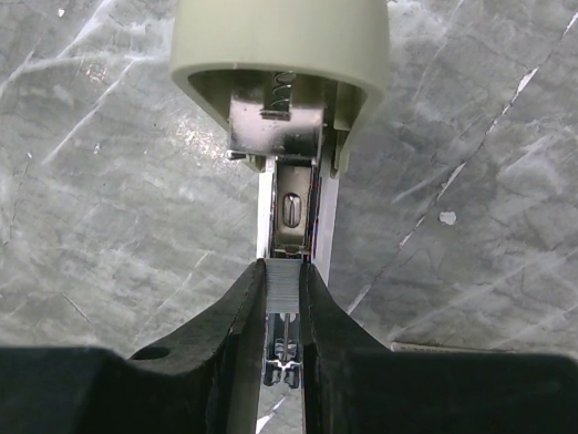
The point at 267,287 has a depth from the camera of 14.1 centimetres.
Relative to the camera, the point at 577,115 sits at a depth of 15.4 centimetres.
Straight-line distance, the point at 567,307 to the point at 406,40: 12.9 centimetres.
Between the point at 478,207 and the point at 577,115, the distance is 4.7 centimetres.
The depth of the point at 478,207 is 16.9 centimetres.
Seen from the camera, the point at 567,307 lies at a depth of 18.0 centimetres.
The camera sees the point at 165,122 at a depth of 16.9 centimetres.
